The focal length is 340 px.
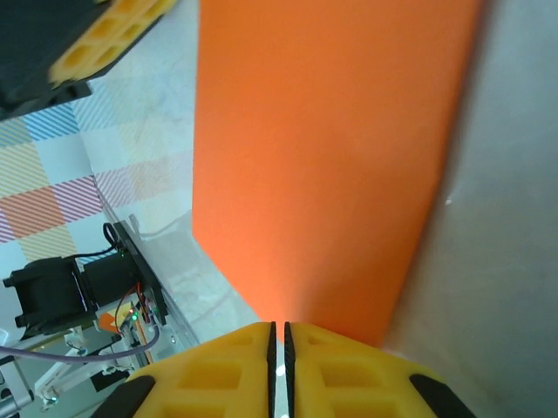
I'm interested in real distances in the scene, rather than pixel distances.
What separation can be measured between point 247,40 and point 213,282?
5.87 inches

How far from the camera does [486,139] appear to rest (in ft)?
0.177

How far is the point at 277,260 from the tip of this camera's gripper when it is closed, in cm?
3.5

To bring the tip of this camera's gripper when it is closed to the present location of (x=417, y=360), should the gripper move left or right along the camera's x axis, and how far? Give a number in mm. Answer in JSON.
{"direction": "right", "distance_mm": 33}

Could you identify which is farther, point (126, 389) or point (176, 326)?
point (176, 326)

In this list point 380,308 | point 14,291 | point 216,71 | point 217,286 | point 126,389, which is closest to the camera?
point 126,389

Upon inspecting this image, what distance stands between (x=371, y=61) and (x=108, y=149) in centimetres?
39.1

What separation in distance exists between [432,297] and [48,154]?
741mm

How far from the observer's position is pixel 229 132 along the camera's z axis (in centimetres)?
12.4

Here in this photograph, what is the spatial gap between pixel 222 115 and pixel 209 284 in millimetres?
125

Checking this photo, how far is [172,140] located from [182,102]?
0.115 feet

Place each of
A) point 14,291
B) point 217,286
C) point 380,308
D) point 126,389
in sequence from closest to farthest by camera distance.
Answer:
point 126,389
point 380,308
point 217,286
point 14,291

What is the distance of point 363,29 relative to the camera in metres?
0.065

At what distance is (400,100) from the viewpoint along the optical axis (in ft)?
0.207

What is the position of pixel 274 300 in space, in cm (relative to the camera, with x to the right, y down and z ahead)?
(0.0, 3.6, 13.7)

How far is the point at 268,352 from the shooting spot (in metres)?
0.076

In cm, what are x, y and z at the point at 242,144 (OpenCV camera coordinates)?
(-1.1, -2.3, 11.8)

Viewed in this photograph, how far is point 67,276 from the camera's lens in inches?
16.24

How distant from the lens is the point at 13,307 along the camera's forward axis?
37.6 cm

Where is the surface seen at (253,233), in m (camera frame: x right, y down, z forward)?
(-0.008, 0.009, 0.135)

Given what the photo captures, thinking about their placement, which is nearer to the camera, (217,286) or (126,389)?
(126,389)

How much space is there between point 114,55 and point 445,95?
0.110 m

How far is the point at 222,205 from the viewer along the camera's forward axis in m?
0.151

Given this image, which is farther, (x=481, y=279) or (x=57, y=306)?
(x=57, y=306)

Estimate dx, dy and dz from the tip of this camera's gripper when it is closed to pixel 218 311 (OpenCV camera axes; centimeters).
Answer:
(-3.8, 3.1, 12.9)

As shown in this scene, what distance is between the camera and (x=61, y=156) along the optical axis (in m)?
0.654

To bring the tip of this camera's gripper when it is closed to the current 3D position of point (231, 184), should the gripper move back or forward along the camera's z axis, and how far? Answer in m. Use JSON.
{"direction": "forward", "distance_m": 0.043}
